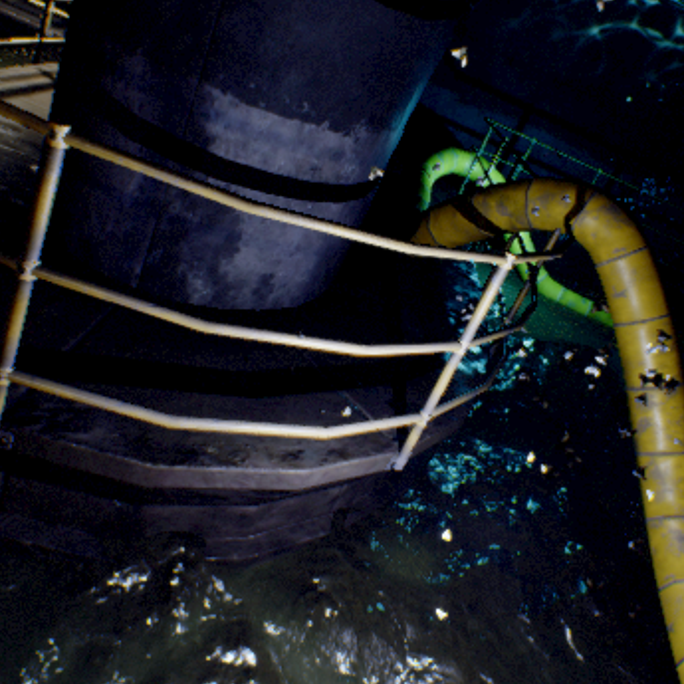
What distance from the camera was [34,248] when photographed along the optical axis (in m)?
2.27

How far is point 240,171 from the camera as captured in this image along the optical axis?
3552 millimetres

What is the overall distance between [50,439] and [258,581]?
1.38 meters

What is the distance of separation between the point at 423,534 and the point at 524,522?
743mm

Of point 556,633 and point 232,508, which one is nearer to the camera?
point 232,508

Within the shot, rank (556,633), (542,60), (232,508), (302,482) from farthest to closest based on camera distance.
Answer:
(542,60) > (556,633) > (232,508) > (302,482)

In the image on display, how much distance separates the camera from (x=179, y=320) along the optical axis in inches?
94.2

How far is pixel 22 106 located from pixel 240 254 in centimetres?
328

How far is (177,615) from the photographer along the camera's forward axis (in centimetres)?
319

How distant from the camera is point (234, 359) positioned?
11.9ft

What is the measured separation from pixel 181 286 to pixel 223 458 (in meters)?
1.33

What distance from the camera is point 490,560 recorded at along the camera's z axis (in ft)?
13.2

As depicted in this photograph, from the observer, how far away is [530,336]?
8.05 m

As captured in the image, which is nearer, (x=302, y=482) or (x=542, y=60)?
(x=302, y=482)

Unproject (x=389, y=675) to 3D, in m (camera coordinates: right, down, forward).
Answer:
(0.25, 1.61, 3.26)

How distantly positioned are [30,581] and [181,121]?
2315 millimetres

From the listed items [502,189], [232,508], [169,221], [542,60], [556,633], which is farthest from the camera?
[542,60]

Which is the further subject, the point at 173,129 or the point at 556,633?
the point at 556,633

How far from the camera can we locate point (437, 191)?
31.2 ft

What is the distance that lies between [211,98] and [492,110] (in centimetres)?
893

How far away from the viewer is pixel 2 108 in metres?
2.07

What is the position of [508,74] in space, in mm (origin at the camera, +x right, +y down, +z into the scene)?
(2975, -4785, 10651)

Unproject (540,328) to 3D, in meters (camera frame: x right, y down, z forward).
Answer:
(2.92, -0.23, 9.04)
